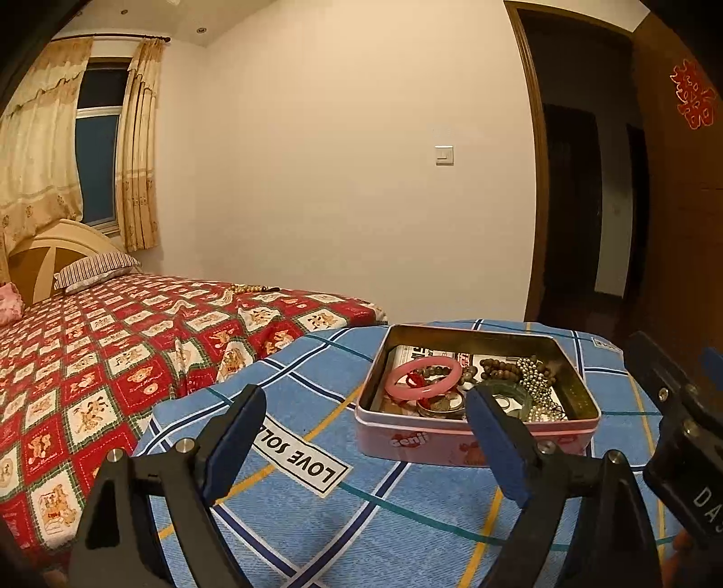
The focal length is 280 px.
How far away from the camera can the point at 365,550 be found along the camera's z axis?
0.397ft

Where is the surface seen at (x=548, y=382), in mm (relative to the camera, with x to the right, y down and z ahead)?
(199, 77, 247)

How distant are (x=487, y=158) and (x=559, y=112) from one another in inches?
80.87

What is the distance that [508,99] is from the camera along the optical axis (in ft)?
2.881

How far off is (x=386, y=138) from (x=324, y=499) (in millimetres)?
1439

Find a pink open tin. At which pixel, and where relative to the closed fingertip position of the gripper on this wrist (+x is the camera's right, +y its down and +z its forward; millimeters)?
[456, 441], offset (65, 56, 43)

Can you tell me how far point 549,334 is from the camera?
34.0 centimetres

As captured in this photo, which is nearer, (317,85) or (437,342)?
(437,342)

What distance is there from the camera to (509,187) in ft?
3.445

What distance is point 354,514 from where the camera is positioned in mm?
147

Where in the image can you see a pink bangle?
[422,377]

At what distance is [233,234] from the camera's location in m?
1.777

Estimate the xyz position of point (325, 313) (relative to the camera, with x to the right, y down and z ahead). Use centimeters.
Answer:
(-7.2, 0.2, 50.9)

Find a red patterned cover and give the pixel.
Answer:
(112,353)

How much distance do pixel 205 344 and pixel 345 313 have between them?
0.851ft

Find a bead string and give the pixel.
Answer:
[249,288]

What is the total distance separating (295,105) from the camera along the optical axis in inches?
50.65

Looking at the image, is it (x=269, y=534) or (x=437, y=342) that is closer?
(x=269, y=534)

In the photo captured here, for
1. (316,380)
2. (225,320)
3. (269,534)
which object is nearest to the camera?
(269,534)

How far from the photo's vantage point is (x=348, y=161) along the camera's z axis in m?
1.307

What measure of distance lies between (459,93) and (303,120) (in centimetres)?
87.6

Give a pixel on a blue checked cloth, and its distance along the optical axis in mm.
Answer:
(316, 520), 141 mm
